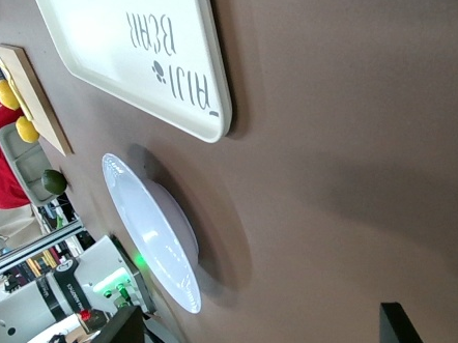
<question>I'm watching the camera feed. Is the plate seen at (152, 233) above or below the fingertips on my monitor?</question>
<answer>The plate seen at (152, 233) appears above the fingertips in the camera image.</answer>
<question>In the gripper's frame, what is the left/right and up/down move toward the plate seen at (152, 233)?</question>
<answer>The in-plane displacement from the gripper axis to the plate seen at (152, 233) amounts to 7 in left and 3 in down.</answer>
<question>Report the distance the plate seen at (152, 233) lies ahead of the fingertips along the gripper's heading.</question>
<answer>In the gripper's forward direction, the gap from the tips to the plate seen at (152, 233) measures 15 in.</answer>
